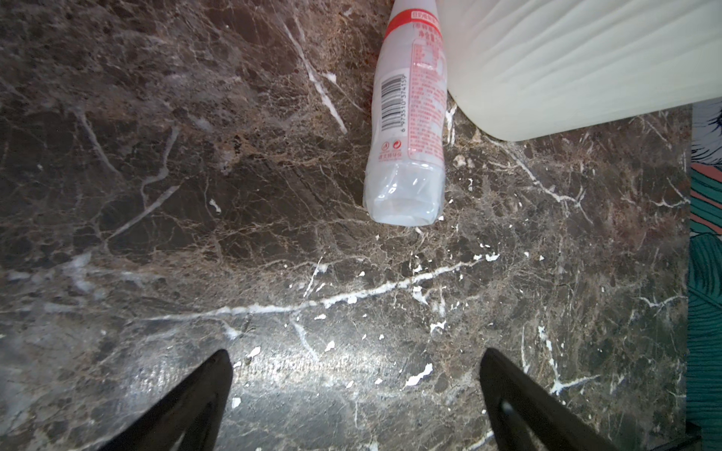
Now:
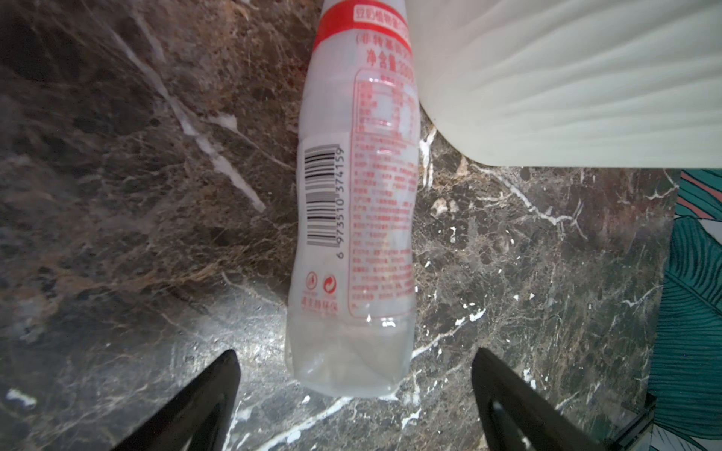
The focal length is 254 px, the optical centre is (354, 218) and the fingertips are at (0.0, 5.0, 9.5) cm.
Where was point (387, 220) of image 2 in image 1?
[429, 115]
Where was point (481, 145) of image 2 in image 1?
[489, 111]
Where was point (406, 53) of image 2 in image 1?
[439, 36]
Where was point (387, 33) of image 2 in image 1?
[429, 24]
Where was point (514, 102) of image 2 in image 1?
[505, 70]
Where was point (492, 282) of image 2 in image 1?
[504, 233]
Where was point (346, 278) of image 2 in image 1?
[407, 140]
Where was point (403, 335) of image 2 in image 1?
[438, 184]
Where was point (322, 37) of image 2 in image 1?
[393, 28]
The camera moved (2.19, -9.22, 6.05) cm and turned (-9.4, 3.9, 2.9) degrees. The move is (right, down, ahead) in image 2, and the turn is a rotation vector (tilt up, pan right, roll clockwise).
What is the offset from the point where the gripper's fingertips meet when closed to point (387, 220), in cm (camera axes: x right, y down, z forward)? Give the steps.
Match in image 1: (429, 115)
Lens distortion: small
Corrected for the turn = (429, 115) rotated by (9.4, -3.9, -2.9) degrees = (409, 61)
Parallax in y = 61 − 220 = -159 px
Pixels from centre = 61 − 218 = -157 px
Depth = (focal length × move down − pixels from centre × move ahead) ÷ parallax = (254 × (-9.22) − (-157) × 6.05) ÷ (-159) = (-2341.88 − (-949.85)) ÷ (-159) = -1392.03 ÷ (-159) = 8.8 cm
Right of the camera = (x − centre x) × depth ÷ focal length = (387 − 354) × 8.8 ÷ 254 = 1.1 cm
Down from the camera = (y − centre y) × depth ÷ focal length = (220 − 218) × 8.8 ÷ 254 = 0.1 cm
Offset = (right, down, depth) − fingertips = (1.1, 0.1, 8.8) − (0.0, 5.0, 9.5) = (1.1, -4.9, -0.7) cm
If I closed now, would that point be between the fingertips? no
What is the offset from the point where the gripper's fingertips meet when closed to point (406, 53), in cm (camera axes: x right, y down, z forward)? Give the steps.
Match in image 1: (439, 36)
Lens distortion: small, but non-square pixels can throw off triangulation
Estimated depth ≈ 10.6 cm
Right of the camera ≈ 2.2 cm
Down from the camera ≈ -6.5 cm
Offset = (right, down, depth) − fingertips = (2.2, -6.5, 10.6) − (0.0, 5.0, 9.5) = (2.2, -11.5, 1.1) cm
If I closed now, would that point be between the fingertips? no
